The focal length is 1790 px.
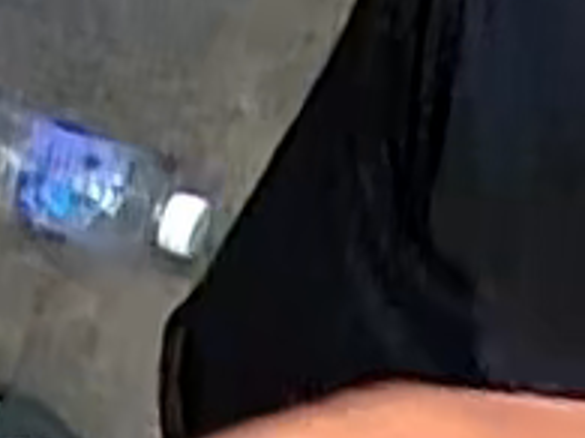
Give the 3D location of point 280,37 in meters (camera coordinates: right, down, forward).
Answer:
(-0.007, -0.112, 1.109)

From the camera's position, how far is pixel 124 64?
1123mm

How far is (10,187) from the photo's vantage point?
1.00 m

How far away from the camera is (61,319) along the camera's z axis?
99.4 centimetres

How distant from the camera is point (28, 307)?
997 mm

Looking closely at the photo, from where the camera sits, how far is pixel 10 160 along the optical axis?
1.00 metres

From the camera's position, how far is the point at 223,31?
1.10 m

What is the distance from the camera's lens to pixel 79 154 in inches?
39.57

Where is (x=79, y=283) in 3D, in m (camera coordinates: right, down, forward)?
(-0.119, 0.036, 1.000)

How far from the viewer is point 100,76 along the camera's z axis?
3.703ft

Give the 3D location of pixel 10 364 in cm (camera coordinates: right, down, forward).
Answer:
(-15.5, 8.1, 98.6)

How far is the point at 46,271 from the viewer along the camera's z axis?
100.0 centimetres
